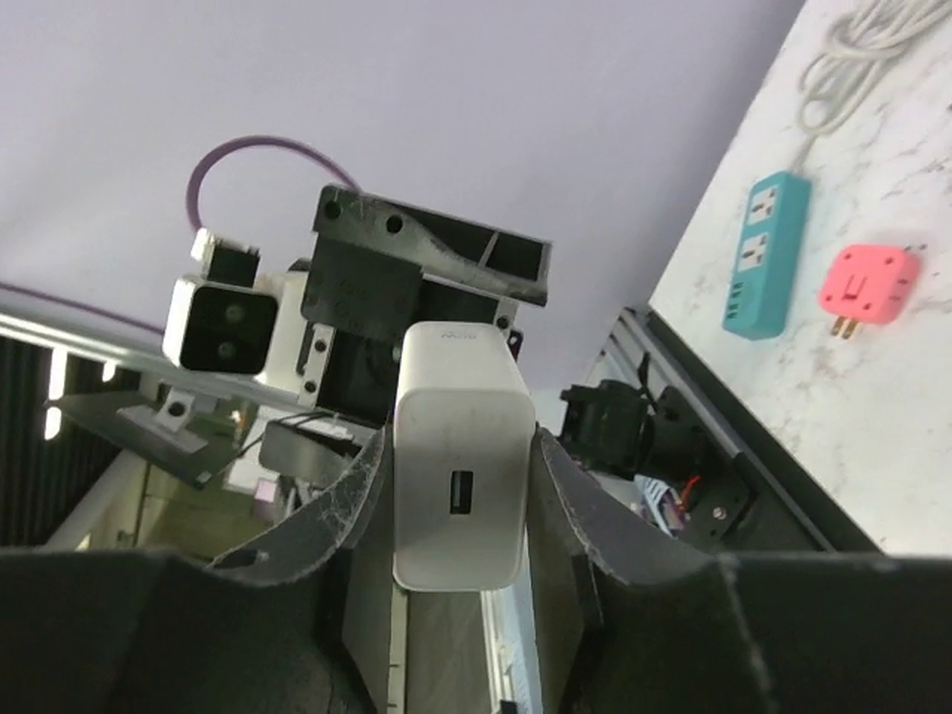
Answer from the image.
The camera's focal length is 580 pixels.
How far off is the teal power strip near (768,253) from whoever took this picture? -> 21.2 inches.
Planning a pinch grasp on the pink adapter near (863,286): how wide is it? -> 2.5 inches.
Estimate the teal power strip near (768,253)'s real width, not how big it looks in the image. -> 2.3 inches.
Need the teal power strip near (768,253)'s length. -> 6.5 inches.
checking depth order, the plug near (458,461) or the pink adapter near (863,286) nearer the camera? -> The plug.
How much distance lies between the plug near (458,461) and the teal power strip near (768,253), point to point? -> 20.0 inches.
